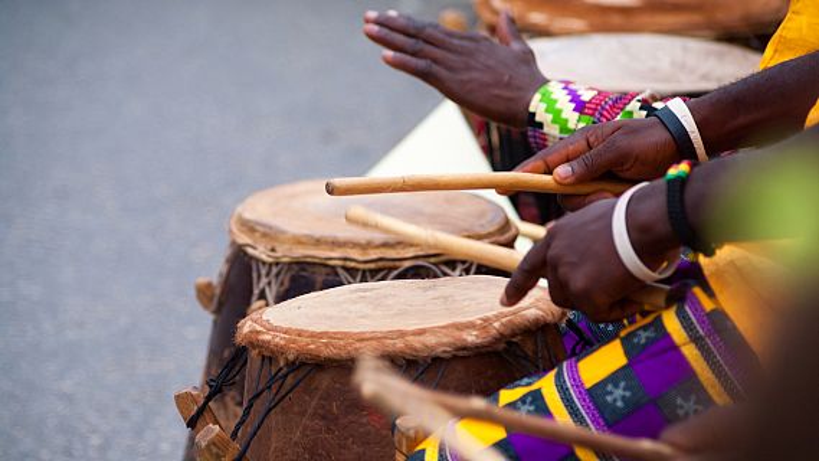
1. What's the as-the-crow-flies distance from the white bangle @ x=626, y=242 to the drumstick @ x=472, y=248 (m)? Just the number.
0.22
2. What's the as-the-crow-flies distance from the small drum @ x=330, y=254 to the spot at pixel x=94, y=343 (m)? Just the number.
1.05
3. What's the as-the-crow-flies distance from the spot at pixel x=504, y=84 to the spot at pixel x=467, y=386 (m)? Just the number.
0.64
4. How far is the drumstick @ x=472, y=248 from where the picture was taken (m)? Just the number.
1.68
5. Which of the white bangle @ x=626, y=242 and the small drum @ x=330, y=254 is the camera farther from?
small drum
